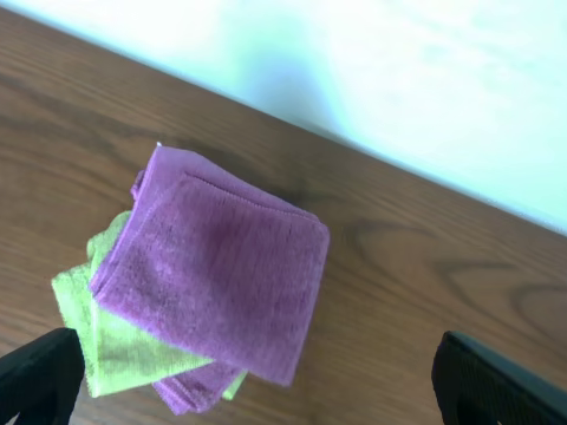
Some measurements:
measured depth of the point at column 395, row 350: 0.382 meters.
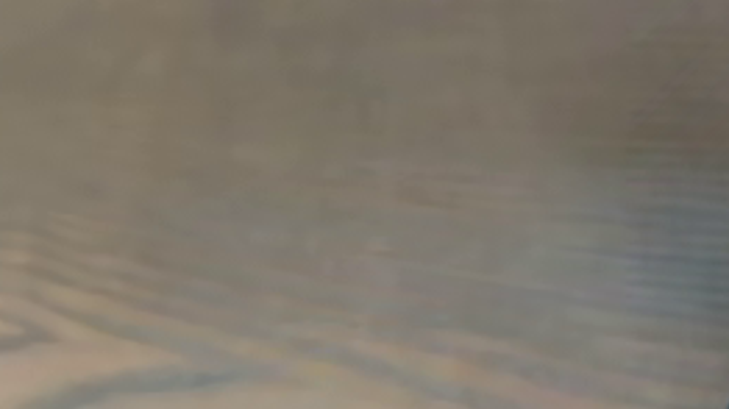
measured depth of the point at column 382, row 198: 0.334 meters.
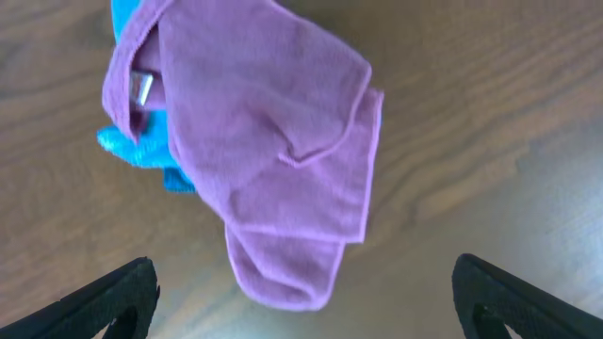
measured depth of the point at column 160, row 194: 0.251 meters.
